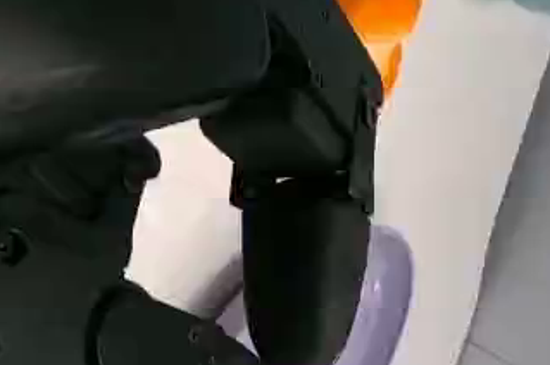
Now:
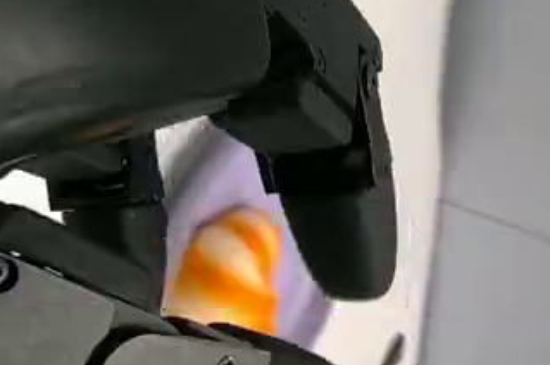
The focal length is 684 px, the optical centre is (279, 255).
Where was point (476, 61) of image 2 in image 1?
[532, 210]
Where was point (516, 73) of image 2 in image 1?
out of view
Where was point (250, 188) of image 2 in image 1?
hidden
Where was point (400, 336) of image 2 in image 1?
out of view
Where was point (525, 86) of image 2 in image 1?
out of view
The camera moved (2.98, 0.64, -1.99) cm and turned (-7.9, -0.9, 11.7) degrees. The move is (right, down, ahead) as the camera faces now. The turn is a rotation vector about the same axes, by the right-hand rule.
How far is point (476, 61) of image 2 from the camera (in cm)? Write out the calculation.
In image 1: (532, 210)
Lens distortion: small
Corrected for the turn = (532, 210) rotated by (7.9, 0.9, -11.7) degrees = (526, 60)
Disparity in x = 526 - 476 = 50 px
Pixels from centre = 526 - 279 = 247 px
Depth = (focal length * move right - pixels from centre * move ahead) / disparity = (684 * 2.98 - 247 * (-1.99)) / 50 = (2038.32 - (-491.53)) / 50 = 2529.85 / 50 = 50.6 cm
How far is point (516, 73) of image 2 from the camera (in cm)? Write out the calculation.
In image 1: out of view, so can't triangulate
Estimated depth ~ 49.7 cm
